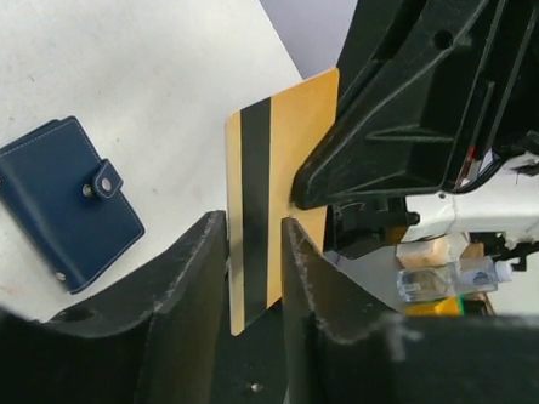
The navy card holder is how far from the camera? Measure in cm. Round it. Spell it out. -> Thirty-two centimetres.
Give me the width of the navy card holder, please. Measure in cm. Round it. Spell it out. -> Ten centimetres.
